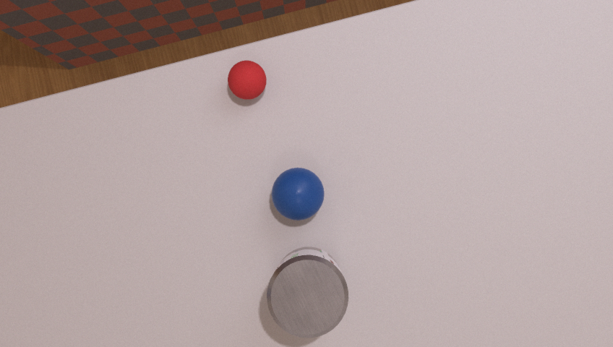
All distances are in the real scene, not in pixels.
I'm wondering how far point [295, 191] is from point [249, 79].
13.2 cm
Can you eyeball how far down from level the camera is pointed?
86 deg
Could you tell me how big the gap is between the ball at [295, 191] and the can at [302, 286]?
3.1 cm
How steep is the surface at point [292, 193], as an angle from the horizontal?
10 deg
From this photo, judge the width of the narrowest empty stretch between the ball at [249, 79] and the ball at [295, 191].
8.9 cm
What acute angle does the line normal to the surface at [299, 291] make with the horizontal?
90 deg
